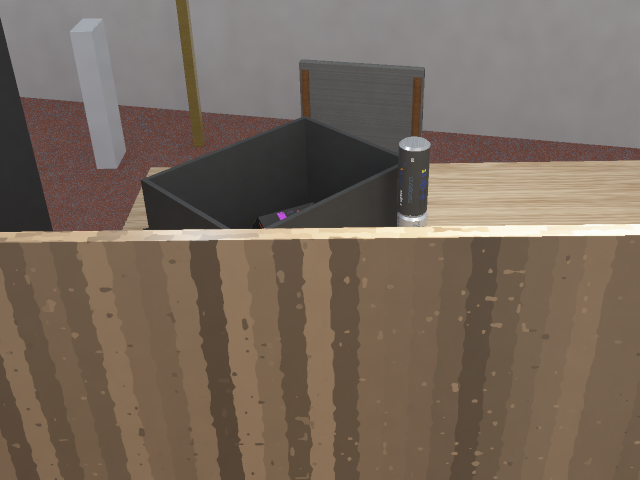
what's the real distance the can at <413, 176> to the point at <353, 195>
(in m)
0.11
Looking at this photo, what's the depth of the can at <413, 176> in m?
1.30
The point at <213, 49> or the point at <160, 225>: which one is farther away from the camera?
point at <213, 49>
